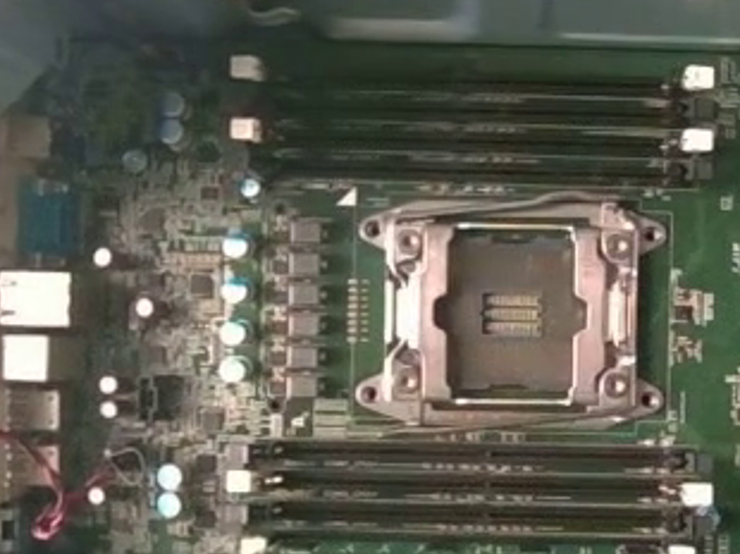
(1) Depth of the point at <418, 130> from the viewer?
Solution: ~12.8 inches
(2) What distance is there between the point at <225, 218> and the point at <712, 118>?
Solution: ~6.6 inches
(3) Depth of the point at <335, 333> from the viewer?
Solution: ~12.8 inches
(4) Can you tell how far the point at <206, 115> is from the camera?
Solution: ~13.3 inches
(5) Checking: how far is the point at <227, 53> from my camera right now?
Solution: ~13.2 inches
